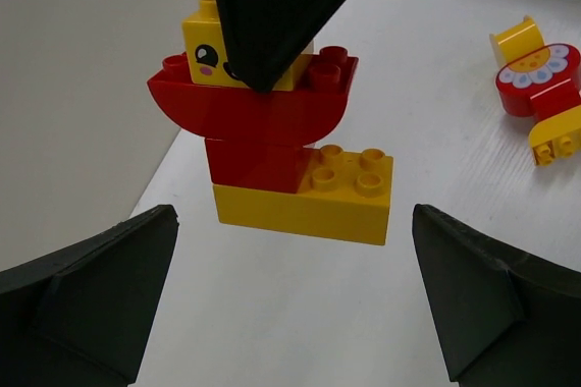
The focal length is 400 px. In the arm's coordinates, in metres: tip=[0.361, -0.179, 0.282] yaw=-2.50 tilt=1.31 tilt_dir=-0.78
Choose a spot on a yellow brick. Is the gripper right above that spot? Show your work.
Yellow brick: at (340, 202)
Where the gripper would land: (291, 213)
Error right in the image: about 0.021 m
Error up in the image: about 0.000 m
Image right, in the arm's axes = (cos(yaw), sin(yaw)) = (cos(-2.50), sin(-2.50)) = (-0.801, -0.598)
Image up, in the arm's axes = (-sin(yaw), cos(yaw)) = (0.598, -0.801)
Move = error right * image right + error up * image up = 0.021 * (-0.801, -0.598) + 0.000 * (0.598, -0.801) = (-0.017, -0.013) m
New position = tip + move = (0.361, -0.179) + (-0.017, -0.013) = (0.344, -0.192) m
Length of the move = sqrt((-0.017)^2 + (-0.013)^2) = 0.021 m
Lined up (within 0.02 m)? 0.021 >= 0.02, so no
